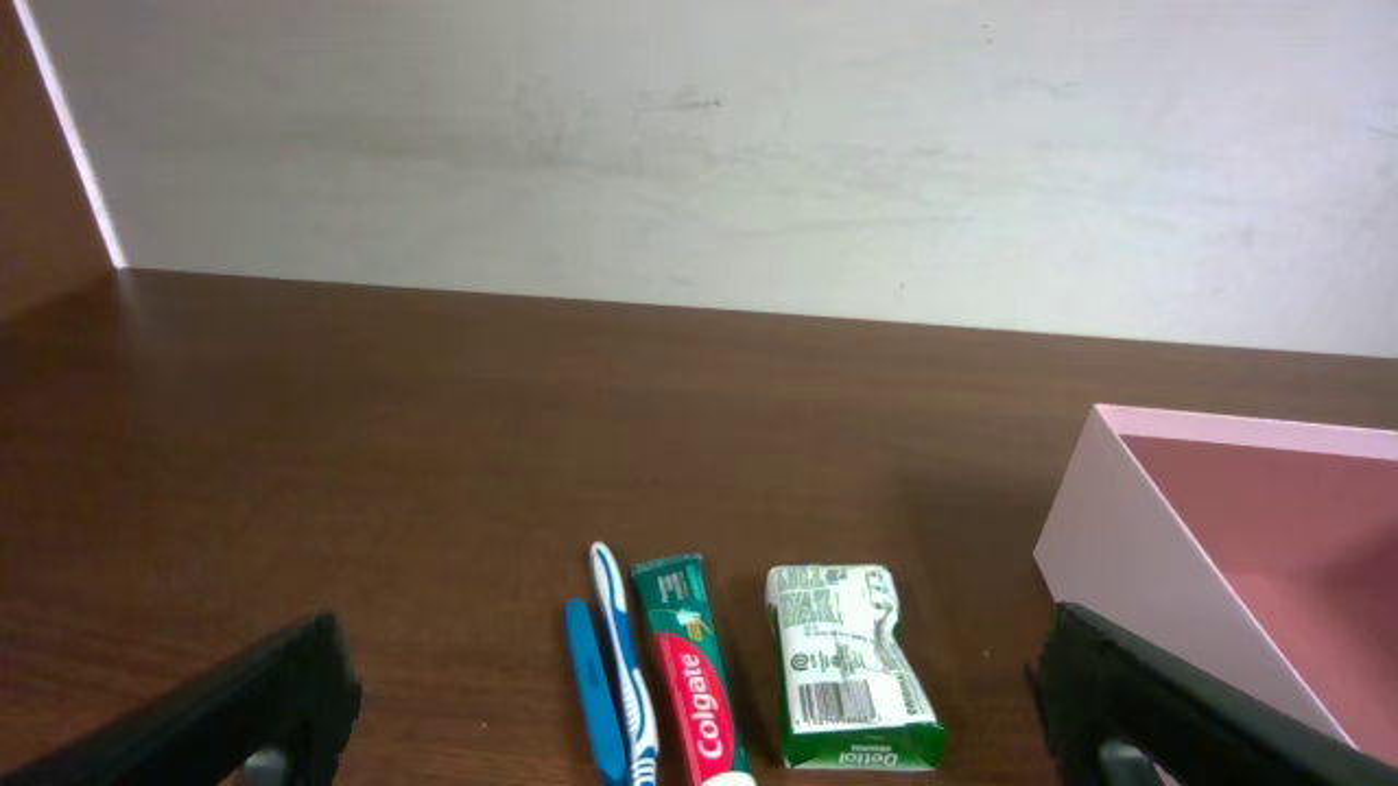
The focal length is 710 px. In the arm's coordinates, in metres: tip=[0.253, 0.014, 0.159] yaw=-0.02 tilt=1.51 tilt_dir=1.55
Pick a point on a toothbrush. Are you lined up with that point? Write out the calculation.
Toothbrush: at (628, 677)
Spot straight below the gripper: below the image
Offset right in the image ≈ -0.019 m
Offset up in the image ≈ 0.121 m
Image right, in the arm's axes = (cos(yaw), sin(yaw)) = (cos(-0.02), sin(-0.02)) = (1.000, -0.020)
Image up, in the arm's axes = (-sin(yaw), cos(yaw)) = (0.020, 1.000)
Move = offset right × image right + offset up × image up = -0.019 × (1.000, -0.020) + 0.121 × (0.020, 1.000) = (-0.017, 0.121) m
New position = tip + move = (0.253, 0.014) + (-0.017, 0.121) = (0.236, 0.135) m
Length of the move = √((-0.017)² + 0.121²) = 0.122 m
Lined up (within 0.02 m)? 0.122 ≥ 0.02, so no
